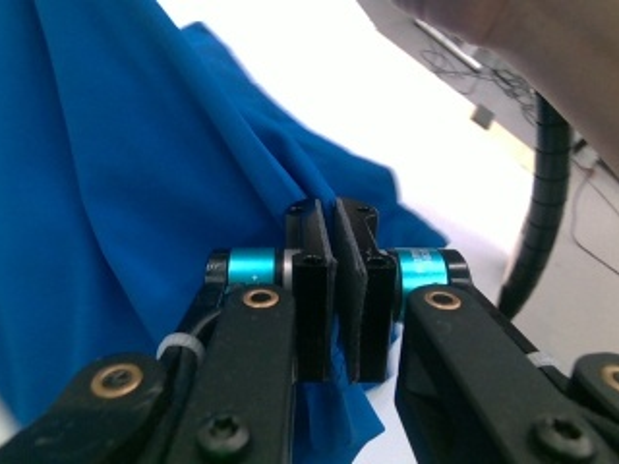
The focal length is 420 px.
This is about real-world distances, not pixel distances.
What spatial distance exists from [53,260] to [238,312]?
0.10m

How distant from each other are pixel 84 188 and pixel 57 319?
4.5cm

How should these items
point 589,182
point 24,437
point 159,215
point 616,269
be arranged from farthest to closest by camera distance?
point 589,182 > point 616,269 > point 159,215 > point 24,437

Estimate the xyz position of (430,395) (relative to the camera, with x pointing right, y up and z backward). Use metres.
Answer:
(0.021, -0.028, -0.073)

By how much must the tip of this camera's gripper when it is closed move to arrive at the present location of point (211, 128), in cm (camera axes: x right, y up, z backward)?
(-3.7, 4.2, -2.6)

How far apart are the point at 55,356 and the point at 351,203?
0.327 feet

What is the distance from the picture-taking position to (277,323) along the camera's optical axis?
0.224 feet

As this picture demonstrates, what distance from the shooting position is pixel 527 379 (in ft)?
0.19

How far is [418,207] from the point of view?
276 mm

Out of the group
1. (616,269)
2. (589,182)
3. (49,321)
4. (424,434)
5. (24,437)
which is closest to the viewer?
(24,437)

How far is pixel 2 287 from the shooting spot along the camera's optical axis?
0.411 ft

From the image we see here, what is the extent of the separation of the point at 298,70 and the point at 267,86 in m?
0.04

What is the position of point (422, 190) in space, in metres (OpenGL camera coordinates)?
(0.077, 0.028, -0.290)

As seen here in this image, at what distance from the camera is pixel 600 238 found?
1969 millimetres

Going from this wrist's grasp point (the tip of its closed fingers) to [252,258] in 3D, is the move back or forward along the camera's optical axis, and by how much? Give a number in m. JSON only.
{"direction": "back", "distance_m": 0.022}

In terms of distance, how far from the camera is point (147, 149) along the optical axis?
14.2 centimetres

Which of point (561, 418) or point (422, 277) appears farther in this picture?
point (422, 277)

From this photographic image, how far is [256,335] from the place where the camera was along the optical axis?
0.214ft

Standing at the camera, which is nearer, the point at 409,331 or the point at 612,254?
the point at 409,331

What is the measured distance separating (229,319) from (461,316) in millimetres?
39

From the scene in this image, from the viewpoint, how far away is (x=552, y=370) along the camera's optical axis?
6.7cm

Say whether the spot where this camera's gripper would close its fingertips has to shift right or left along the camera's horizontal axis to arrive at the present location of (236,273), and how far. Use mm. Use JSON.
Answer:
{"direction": "left", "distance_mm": 20}

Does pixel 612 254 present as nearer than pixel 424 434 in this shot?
No

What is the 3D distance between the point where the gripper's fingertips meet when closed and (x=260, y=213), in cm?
4.4

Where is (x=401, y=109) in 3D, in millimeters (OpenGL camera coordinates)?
(75, 101, -349)

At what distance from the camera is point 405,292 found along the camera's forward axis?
0.09m
